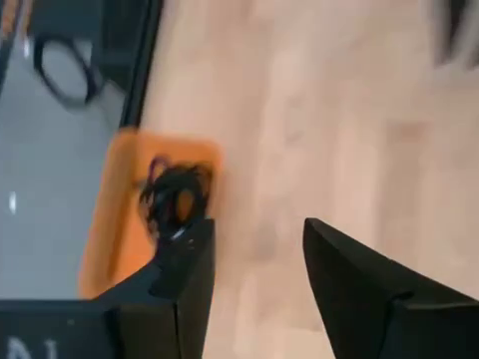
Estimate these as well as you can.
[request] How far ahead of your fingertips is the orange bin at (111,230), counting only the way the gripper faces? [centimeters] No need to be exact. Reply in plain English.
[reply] Moving straight along its axis, the tool tip reaches the level of the orange bin at (111,230) after 23 cm.
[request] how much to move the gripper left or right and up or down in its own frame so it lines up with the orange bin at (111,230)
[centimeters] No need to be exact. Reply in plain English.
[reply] The in-plane displacement from the gripper axis to the orange bin at (111,230) amounts to 15 cm left and 12 cm down.
